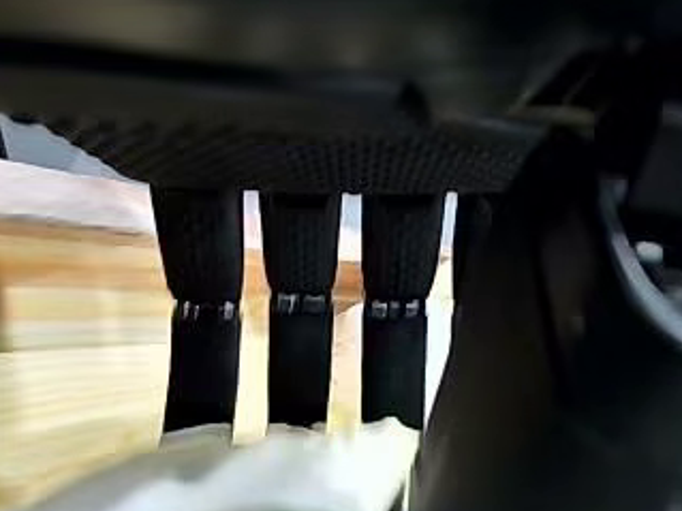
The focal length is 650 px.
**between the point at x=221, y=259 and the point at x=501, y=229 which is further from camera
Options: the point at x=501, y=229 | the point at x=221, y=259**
the point at x=221, y=259

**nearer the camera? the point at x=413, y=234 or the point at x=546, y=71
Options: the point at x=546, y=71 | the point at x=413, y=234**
the point at x=546, y=71

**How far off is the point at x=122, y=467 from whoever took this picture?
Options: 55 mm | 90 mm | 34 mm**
90 mm

